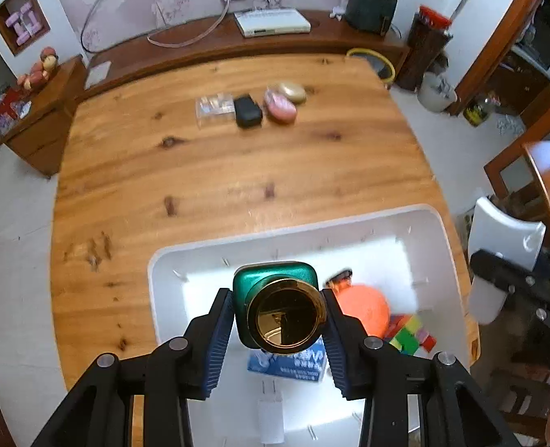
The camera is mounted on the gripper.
**Of the wooden bench at (191,171) and the colour cube at (410,332), which one is farther from the camera? Format: JSON**
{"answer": "wooden bench"}

**Of point (208,413) and the gold cap at (281,306), which one is farther from the camera? Format: JSON**
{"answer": "point (208,413)"}

**Of the white bin at (429,236) and the white plug at (271,416), which one is farther from the camera? Format: JSON**
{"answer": "white bin"}

**In terms of depth, which comes first from the camera: the orange ball at (365,310) or point (400,103)? Format: JSON**
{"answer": "orange ball at (365,310)"}

**Is point (293,48) further away from the camera than the blue packet at (294,363)? Format: JSON**
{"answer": true}

**Find the depth of point (462,347). Give it in cm. Format: JSON**
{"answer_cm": 20.0}

**What depth does the camera see point (290,238) at, in cm? Format: JSON**
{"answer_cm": 24.2}

**How far apart are the blue packet at (294,363) and the white bin at (429,236) in real space, point to point, in cm? Format: JSON**
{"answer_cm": 21.0}

